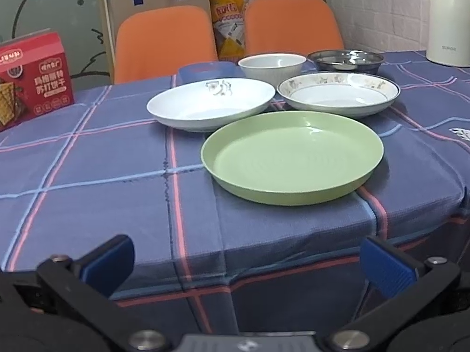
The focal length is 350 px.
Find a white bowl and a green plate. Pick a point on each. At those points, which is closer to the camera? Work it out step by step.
White bowl: pixel (277, 70), depth ~ 52.6 cm
Green plate: pixel (285, 158), depth ~ 35.0 cm
Comparison: 35.0 < 52.6
Closer: green plate
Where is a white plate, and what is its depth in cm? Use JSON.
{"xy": [205, 106], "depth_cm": 51.3}
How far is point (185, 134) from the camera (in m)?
0.432
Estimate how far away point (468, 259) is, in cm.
29.5
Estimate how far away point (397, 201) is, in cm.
27.1
